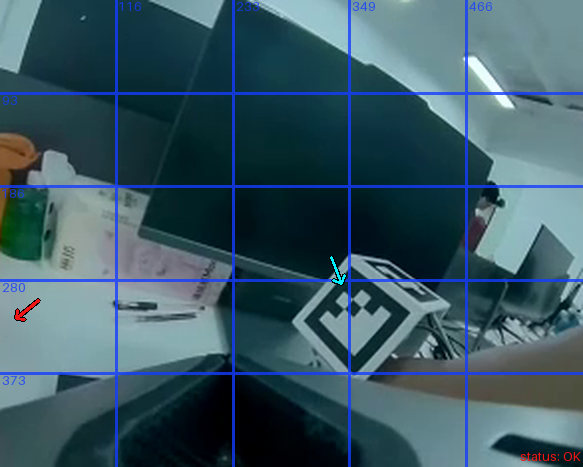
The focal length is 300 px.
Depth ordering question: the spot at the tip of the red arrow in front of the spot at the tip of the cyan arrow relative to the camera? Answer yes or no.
no
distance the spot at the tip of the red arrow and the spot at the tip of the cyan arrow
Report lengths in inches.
~13.4 inches
